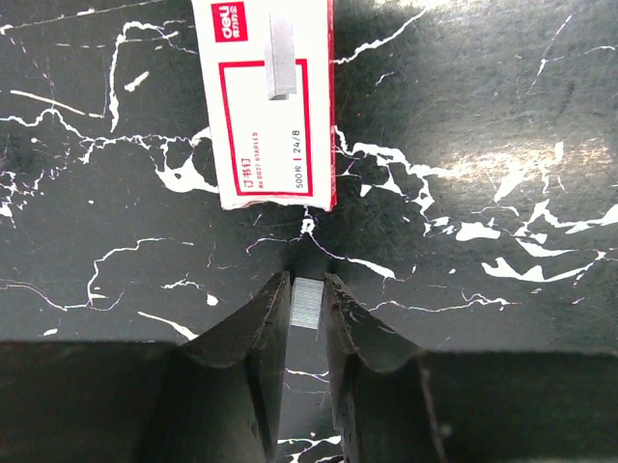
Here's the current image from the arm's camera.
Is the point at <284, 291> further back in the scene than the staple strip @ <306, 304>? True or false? false
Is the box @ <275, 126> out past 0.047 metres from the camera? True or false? true
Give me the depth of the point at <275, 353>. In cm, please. 10.4 centimetres
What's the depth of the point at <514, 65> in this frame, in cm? 11.0 centimetres
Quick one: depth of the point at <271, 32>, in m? 0.105 metres
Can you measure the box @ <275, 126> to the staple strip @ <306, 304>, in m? 0.076 metres
